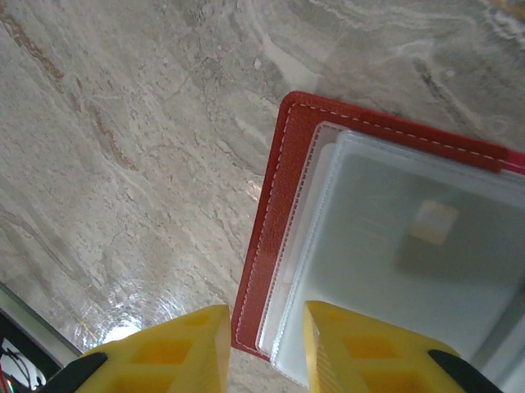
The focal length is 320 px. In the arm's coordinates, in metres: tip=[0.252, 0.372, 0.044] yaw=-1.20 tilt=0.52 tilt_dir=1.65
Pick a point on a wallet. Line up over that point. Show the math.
Wallet: pixel (390, 217)
Where the gripper would land: (293, 284)
Offset right in the image ≈ 0.029 m
Offset up in the image ≈ 0.030 m
Image right, in the arm's axes = (cos(yaw), sin(yaw)) = (cos(-1.20), sin(-1.20)) = (0.362, -0.932)
Image up, in the arm's axes = (-sin(yaw), cos(yaw)) = (0.932, 0.362)
Move = offset right · image right + offset up · image up = 0.029 · (0.362, -0.932) + 0.030 · (0.932, 0.362) = (0.038, -0.016) m
Goal = tip + move = (0.252, 0.372) + (0.038, -0.016) = (0.290, 0.356) m
Distance to move = √(0.038² + (-0.016)²) = 0.041 m
Lined up before moving (within 0.02 m)? 0.041 ≥ 0.02, so no
